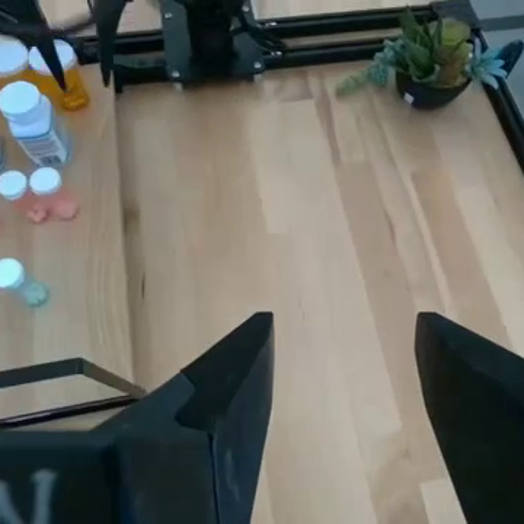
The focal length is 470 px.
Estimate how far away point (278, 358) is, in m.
0.487
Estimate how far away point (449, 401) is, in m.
0.087
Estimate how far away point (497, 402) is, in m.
0.071
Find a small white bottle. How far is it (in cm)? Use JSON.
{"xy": [37, 128], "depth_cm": 45.5}
